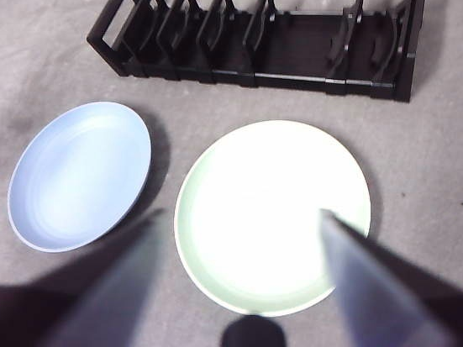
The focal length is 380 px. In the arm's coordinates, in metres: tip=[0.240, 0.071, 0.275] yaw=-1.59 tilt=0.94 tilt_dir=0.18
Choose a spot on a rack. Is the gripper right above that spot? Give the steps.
Rack: pixel (263, 39)
Where the gripper would land: (323, 325)
Gap right in the image ≈ -0.043 m
Gap up in the image ≈ 0.333 m
Image right, in the arm's axes = (cos(yaw), sin(yaw)) = (cos(-1.59), sin(-1.59)) = (-0.019, -1.000)
Image up, in the arm's axes = (-sin(yaw), cos(yaw)) = (1.000, -0.019)
Move = gap right × image right + gap up × image up = -0.043 × (-0.019, -1.000) + 0.333 × (1.000, -0.019) = (0.334, 0.037) m
New position = tip + move = (0.240, 0.071) + (0.334, 0.037) = (0.574, 0.108) m
Length of the move = √(0.334² + 0.037²) = 0.336 m
Lined up (within 0.02 m)? 0.336 ≥ 0.02, so no
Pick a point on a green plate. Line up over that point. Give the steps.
Green plate: pixel (273, 214)
Where the gripper would land: (323, 325)
Gap right in the image ≈ -0.042 m
Gap up in the image ≈ 0.105 m
Image right, in the arm's axes = (cos(yaw), sin(yaw)) = (cos(-1.59), sin(-1.59)) = (-0.019, -1.000)
Image up, in the arm's axes = (-sin(yaw), cos(yaw)) = (1.000, -0.019)
Move = gap right × image right + gap up × image up = -0.042 × (-0.019, -1.000) + 0.105 × (1.000, -0.019) = (0.106, 0.040) m
New position = tip + move = (0.240, 0.071) + (0.106, 0.040) = (0.346, 0.111) m
Length of the move = √(0.106² + 0.040²) = 0.113 m
Lined up already (within 0.02 m)? 0.113 ≥ 0.02, so no
